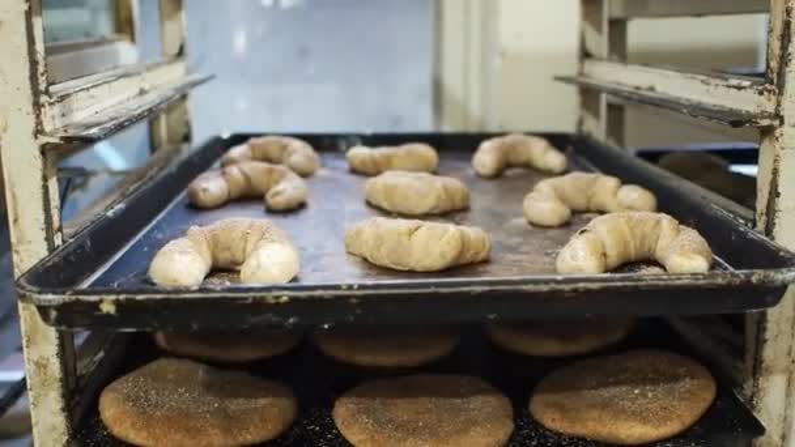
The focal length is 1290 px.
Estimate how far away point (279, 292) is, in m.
0.95
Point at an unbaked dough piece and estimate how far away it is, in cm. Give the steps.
Position in the image: (634, 245)
Edge pixels: (564, 246), (706, 243)
Apparent size = sqrt((706 - 564)^2 + (246 - 243)^2) = 142 px
Actual size ≈ 12.0 cm
Depth = focal length * actual size / apparent size = 1290 * 12.0 / 142 = 109.0 cm
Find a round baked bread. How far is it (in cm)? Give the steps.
Position in the image: (557, 336)
Edge pixels: (489, 337), (628, 332)
Apparent size = sqrt((628 - 489)^2 + (337 - 332)^2) = 139 px
Actual size ≈ 13.4 cm
Depth = focal length * actual size / apparent size = 1290 * 13.4 / 139 = 124.4 cm
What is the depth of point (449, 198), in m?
1.30
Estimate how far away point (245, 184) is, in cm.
137.6
